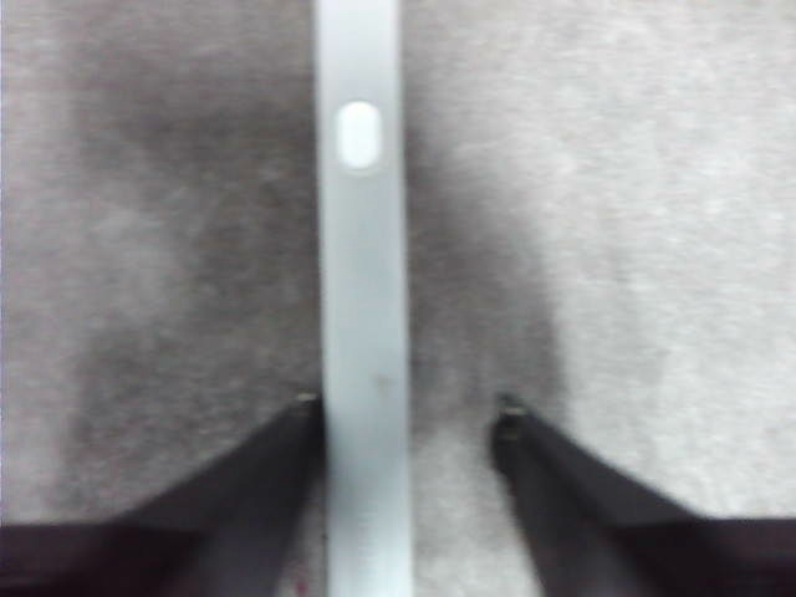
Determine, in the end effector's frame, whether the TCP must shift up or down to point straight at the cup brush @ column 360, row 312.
In the end effector's frame, pointing straight at the cup brush @ column 360, row 312 requires the gripper to move up.
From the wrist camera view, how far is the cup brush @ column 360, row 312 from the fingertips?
The fingertips are 2.9 centimeters from the cup brush @ column 360, row 312.
